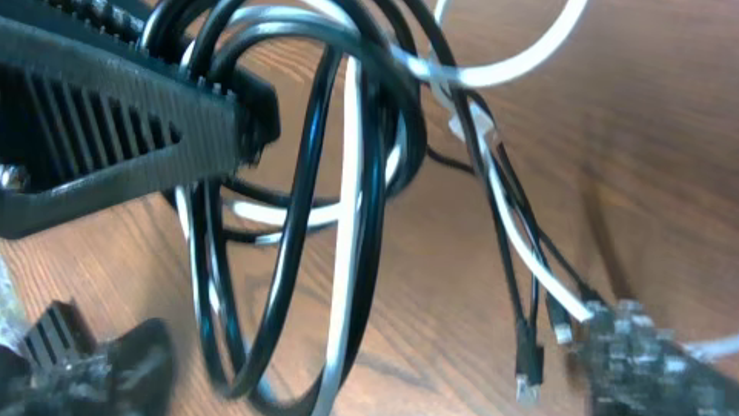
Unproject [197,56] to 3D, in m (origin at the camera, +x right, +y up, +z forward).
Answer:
(-0.038, 0.033, 0.107)

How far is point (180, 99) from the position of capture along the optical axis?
0.10 m

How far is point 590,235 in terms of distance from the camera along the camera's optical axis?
353 mm

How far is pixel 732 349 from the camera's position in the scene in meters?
0.29

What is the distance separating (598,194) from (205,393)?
1.218 feet

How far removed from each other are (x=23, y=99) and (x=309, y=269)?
0.35 metres

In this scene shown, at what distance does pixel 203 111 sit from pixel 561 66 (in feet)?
1.30

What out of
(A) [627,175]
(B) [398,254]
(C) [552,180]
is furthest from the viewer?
(B) [398,254]

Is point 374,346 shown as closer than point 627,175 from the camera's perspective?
No

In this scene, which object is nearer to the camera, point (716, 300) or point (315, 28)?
point (315, 28)

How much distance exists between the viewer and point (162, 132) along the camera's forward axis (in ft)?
0.37

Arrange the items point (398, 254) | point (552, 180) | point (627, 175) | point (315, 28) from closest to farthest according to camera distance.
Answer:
point (315, 28), point (627, 175), point (552, 180), point (398, 254)

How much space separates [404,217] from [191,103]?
1.109 feet

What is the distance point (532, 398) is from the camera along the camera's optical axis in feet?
1.06

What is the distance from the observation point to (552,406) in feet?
1.04

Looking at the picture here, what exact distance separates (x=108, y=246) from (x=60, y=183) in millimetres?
571

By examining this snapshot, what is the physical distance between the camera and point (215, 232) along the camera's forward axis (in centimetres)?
12.7

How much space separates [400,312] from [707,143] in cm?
25.1

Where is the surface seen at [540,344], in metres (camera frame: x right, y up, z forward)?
(0.113, -0.091, 0.337)

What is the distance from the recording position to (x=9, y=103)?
11.3cm

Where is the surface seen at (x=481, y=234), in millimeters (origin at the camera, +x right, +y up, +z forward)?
(88, -20, 394)

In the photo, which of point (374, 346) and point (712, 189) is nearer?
point (712, 189)

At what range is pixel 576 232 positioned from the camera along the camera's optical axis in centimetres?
35.9
